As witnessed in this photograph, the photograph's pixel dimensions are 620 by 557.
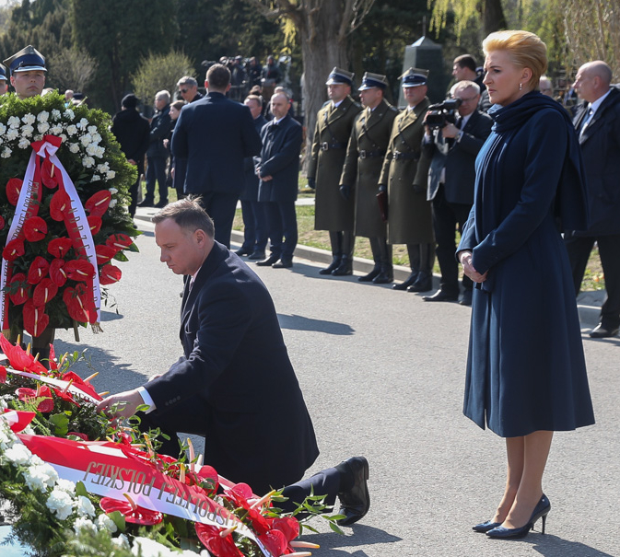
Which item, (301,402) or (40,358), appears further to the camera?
(40,358)

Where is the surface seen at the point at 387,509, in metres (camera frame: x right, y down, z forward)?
(0.36, 1.09, 4.72)

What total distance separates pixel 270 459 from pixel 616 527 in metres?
1.62

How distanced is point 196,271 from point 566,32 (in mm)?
9437

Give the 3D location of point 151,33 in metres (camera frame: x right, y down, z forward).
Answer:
(-8.74, -13.52, 55.58)

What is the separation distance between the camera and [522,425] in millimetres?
4192

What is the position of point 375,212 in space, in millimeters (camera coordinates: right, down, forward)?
(734, -745, 11307)

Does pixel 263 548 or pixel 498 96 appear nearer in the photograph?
pixel 263 548

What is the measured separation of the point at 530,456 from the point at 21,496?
2.42 m

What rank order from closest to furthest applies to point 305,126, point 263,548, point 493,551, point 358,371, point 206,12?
point 263,548 → point 493,551 → point 358,371 → point 305,126 → point 206,12

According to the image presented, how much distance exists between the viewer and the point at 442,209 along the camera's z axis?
33.0 ft

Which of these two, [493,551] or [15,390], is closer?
[15,390]

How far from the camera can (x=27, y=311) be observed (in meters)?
6.30

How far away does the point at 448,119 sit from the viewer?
9.57 metres

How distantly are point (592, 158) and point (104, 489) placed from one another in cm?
660

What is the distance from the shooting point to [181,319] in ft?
14.6

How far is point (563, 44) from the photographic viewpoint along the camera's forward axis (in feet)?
45.4

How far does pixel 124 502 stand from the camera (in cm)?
279

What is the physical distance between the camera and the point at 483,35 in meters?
23.6

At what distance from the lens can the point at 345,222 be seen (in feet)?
38.9

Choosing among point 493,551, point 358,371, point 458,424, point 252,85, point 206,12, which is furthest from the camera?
point 206,12

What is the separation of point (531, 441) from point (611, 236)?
454 cm

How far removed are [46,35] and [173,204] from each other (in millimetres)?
56854
